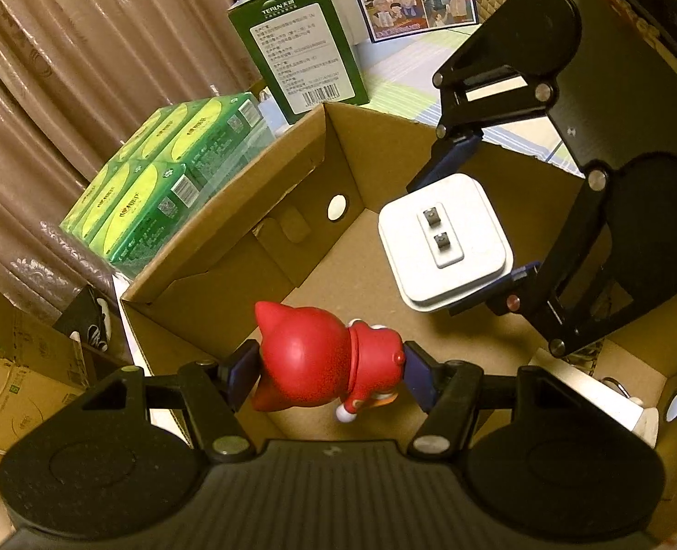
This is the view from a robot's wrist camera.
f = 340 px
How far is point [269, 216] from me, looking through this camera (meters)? It's about 0.251m away.
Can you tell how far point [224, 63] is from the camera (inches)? 44.4in from the camera.
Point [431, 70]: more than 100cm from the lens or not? Nope
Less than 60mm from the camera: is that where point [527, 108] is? Nope
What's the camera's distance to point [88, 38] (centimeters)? I'd estimate 74.5cm.
